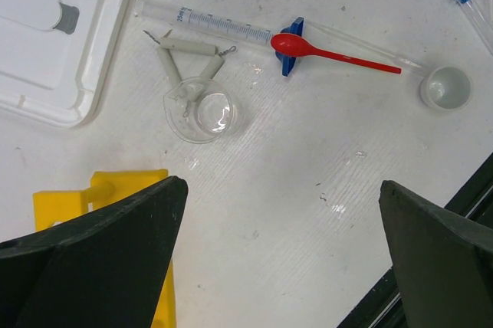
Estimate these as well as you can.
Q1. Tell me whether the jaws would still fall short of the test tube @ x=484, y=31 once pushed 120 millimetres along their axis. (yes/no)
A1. Yes

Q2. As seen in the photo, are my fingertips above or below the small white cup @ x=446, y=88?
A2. Below

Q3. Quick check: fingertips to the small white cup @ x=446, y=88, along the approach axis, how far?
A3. About 189 millimetres

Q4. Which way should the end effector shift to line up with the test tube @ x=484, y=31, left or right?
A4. Right

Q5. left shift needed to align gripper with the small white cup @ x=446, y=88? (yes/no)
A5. No

